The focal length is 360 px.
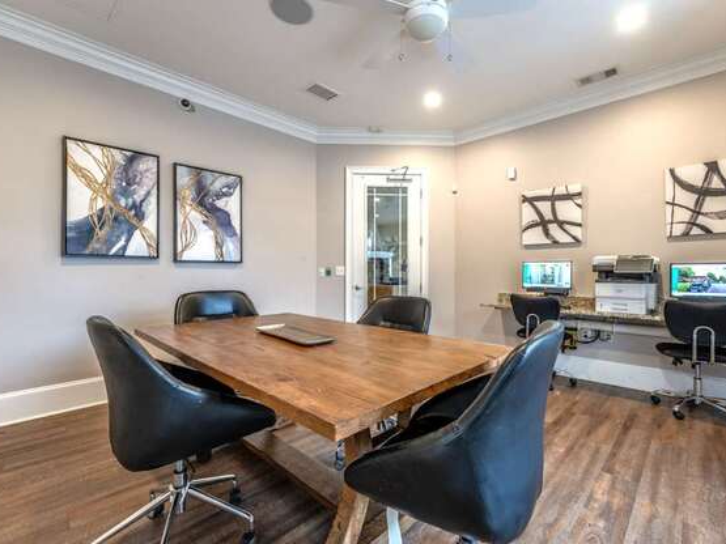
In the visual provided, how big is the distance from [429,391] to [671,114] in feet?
11.6

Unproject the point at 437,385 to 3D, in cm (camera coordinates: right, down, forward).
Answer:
(24, 35, 112)

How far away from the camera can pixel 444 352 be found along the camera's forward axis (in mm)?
1512

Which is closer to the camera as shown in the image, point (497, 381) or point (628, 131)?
point (497, 381)

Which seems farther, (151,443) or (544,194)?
(544,194)

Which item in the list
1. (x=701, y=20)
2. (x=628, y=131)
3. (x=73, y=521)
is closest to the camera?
(x=73, y=521)

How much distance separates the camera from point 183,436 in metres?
1.30

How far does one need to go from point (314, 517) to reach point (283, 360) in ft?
2.46

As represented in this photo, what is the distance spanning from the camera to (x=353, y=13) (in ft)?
7.94

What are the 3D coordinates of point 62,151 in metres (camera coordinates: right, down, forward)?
(-2.21, -0.90, 2.84)

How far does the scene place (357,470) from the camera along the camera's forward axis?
3.29 feet

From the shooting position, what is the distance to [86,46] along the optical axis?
291cm

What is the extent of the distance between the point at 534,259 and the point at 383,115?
227 cm

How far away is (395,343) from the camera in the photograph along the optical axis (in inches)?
67.7

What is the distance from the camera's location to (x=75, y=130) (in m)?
2.91

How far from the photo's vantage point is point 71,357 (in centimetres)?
293

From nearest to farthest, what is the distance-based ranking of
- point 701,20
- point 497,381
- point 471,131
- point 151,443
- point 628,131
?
point 497,381 < point 151,443 < point 701,20 < point 628,131 < point 471,131

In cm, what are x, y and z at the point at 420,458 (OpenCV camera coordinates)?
(14, 45, 87)

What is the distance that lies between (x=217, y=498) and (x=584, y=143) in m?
4.07

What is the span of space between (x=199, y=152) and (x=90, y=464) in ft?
8.65

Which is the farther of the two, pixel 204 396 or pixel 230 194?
pixel 230 194

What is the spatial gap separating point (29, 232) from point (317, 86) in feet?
8.29

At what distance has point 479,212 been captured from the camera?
4236 millimetres
